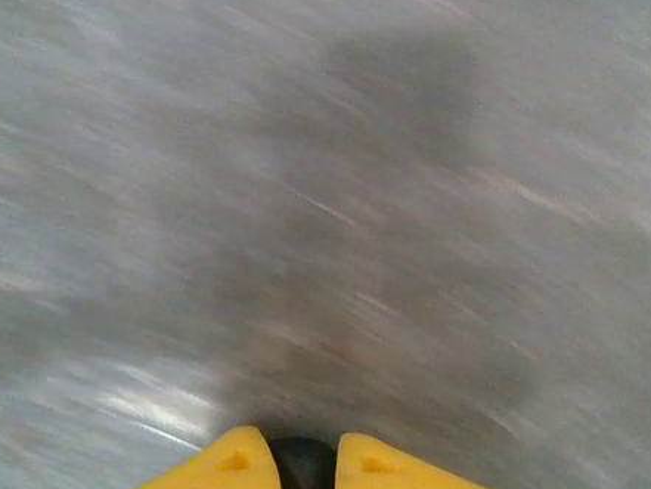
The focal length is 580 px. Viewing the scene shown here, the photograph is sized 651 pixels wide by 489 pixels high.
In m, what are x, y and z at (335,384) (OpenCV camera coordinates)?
(0.002, 0.023, 0.093)

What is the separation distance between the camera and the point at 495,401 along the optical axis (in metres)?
0.09

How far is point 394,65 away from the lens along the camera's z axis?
0.08 metres

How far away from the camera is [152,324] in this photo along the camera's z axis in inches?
3.65

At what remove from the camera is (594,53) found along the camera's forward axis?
80 mm

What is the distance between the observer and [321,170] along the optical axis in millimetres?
86

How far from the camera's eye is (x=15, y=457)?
0.10m

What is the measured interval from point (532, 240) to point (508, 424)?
3.0 cm

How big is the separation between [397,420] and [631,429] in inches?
1.44

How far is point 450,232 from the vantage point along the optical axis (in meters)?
0.09

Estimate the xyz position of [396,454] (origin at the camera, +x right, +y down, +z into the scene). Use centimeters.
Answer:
(1.0, 3.0, 8.2)

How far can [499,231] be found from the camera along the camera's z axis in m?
0.09

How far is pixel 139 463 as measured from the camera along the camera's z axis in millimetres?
98

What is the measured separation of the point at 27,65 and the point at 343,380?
2.69 inches

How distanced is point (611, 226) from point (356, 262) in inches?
1.48

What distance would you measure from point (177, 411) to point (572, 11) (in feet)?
0.28

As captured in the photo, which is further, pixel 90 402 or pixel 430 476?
pixel 90 402

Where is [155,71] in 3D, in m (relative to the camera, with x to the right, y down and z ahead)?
(-0.025, -0.025, 0.084)

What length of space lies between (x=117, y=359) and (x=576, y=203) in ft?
0.25
